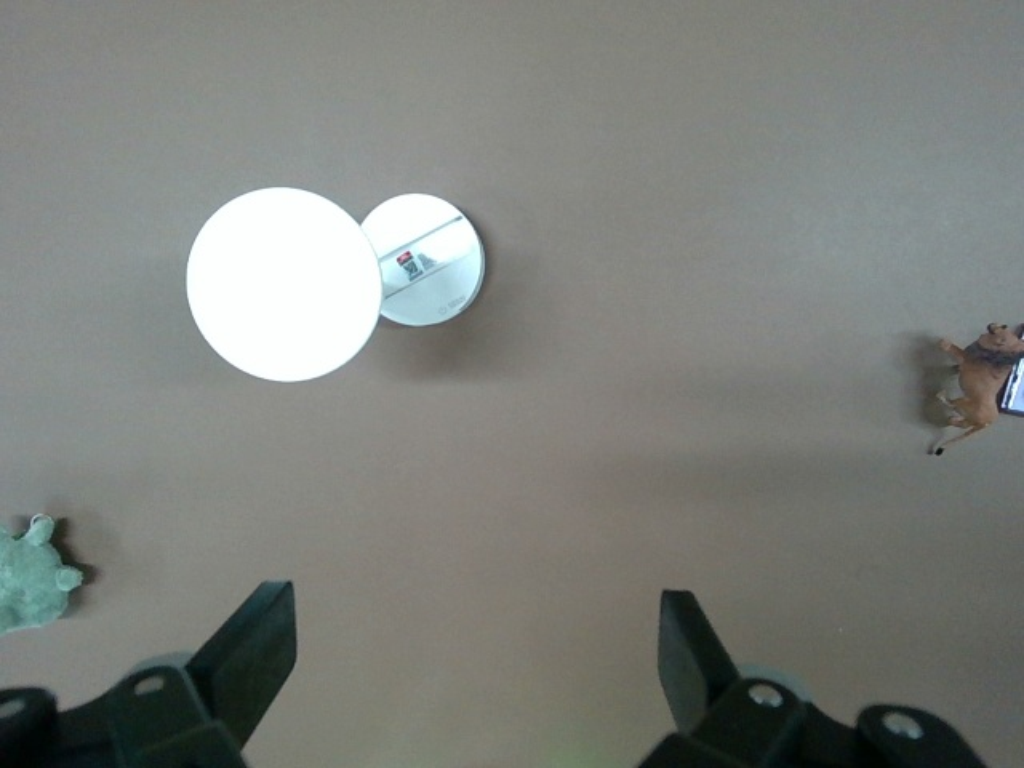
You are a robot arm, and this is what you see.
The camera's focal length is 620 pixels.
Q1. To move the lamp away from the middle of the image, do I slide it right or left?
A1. Left.

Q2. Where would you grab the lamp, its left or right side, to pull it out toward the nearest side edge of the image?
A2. Left.

